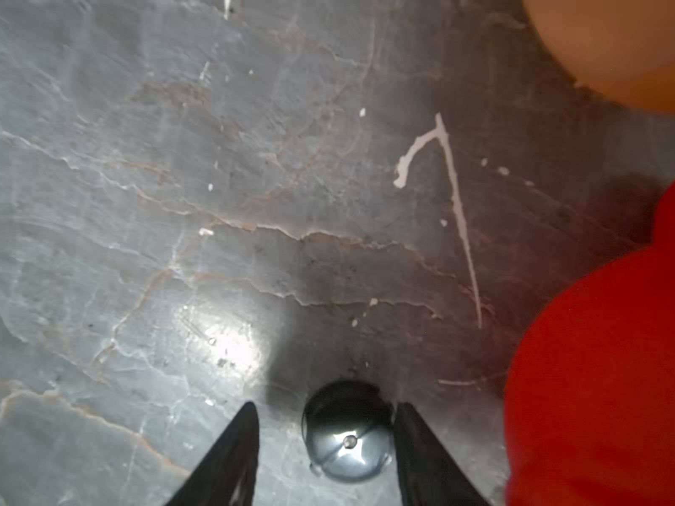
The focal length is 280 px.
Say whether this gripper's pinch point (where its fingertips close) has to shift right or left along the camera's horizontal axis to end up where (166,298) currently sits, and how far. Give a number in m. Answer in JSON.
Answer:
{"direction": "left", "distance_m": 0.058}

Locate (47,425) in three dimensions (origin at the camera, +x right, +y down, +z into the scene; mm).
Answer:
(-108, 60, 103)

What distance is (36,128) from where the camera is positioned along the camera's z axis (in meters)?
0.091

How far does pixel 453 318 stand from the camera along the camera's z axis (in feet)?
0.332

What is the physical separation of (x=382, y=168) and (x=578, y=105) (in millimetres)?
67

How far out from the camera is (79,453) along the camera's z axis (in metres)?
0.104

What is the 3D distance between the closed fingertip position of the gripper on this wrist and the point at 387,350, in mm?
28

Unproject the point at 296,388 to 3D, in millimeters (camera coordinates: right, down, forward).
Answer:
(-15, 46, 103)

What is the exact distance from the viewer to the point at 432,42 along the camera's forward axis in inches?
3.58

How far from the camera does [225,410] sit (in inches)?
4.06

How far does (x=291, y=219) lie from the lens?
0.315 ft

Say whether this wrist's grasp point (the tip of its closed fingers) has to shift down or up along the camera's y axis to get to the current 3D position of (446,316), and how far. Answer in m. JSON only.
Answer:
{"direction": "up", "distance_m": 0.030}

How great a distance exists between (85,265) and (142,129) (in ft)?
0.158

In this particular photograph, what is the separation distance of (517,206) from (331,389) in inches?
3.44

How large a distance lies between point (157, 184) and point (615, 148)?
15.3 cm

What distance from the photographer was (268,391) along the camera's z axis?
103 millimetres

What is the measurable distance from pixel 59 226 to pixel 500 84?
154 mm

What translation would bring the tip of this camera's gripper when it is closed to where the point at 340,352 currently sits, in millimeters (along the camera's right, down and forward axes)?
(2, -18, 6)

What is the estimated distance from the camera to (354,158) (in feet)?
0.309

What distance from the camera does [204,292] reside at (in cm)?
9.8

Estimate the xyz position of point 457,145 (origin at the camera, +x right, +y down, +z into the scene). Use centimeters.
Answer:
(4.0, -3.3, 9.5)

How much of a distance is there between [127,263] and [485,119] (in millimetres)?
129
